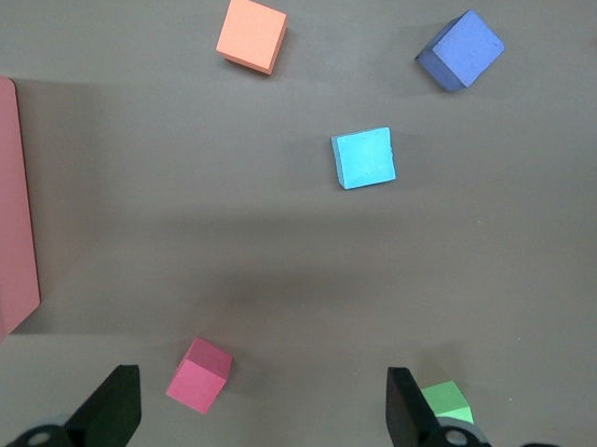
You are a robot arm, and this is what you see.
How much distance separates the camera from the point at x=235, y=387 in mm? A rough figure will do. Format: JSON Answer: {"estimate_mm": 601}
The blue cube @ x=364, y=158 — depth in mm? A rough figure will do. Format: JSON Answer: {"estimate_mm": 475}
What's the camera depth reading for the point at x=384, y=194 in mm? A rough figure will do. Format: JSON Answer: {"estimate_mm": 545}
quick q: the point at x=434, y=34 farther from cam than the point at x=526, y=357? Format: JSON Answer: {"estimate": false}
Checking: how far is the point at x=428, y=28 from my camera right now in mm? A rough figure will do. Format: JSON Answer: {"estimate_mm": 501}
